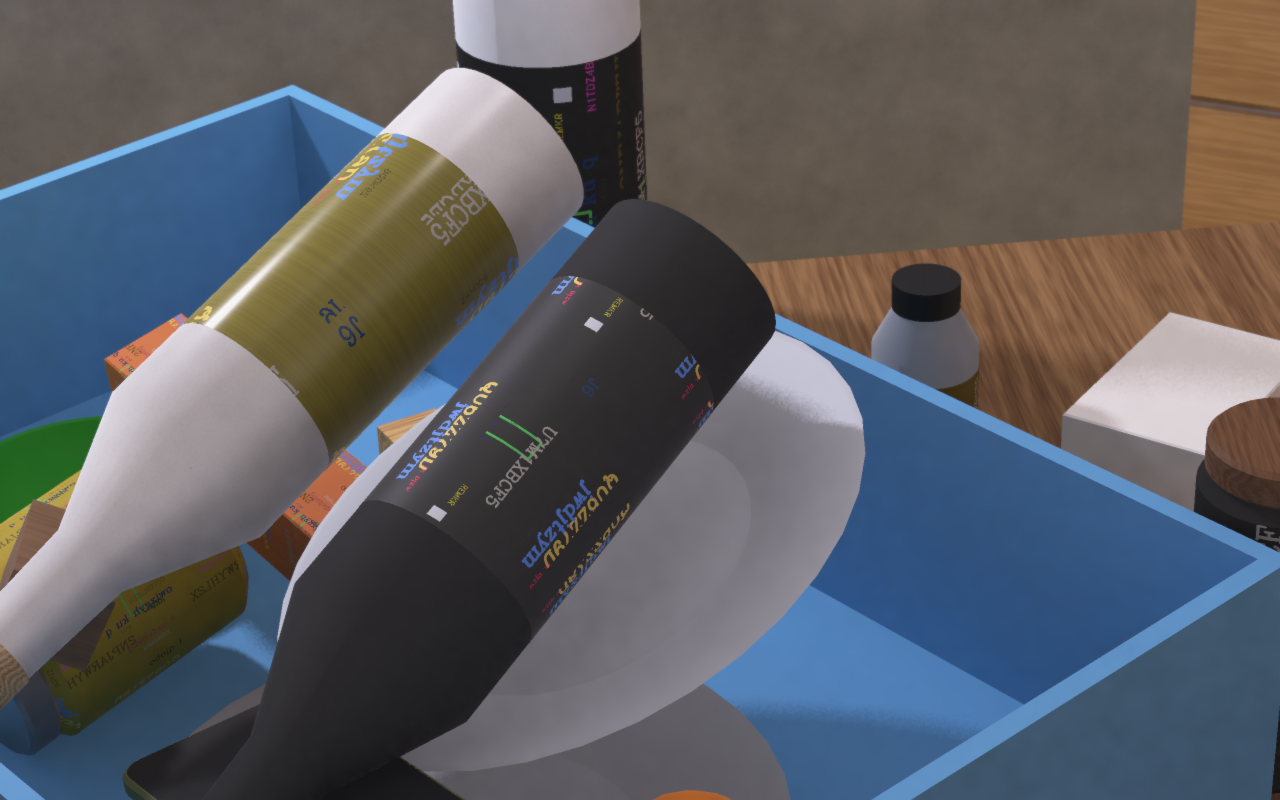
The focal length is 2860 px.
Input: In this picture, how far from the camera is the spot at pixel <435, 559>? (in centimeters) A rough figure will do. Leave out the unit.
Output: 96
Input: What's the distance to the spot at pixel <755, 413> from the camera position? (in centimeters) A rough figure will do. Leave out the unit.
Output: 109
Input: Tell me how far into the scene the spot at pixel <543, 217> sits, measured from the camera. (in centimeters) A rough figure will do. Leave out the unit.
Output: 110
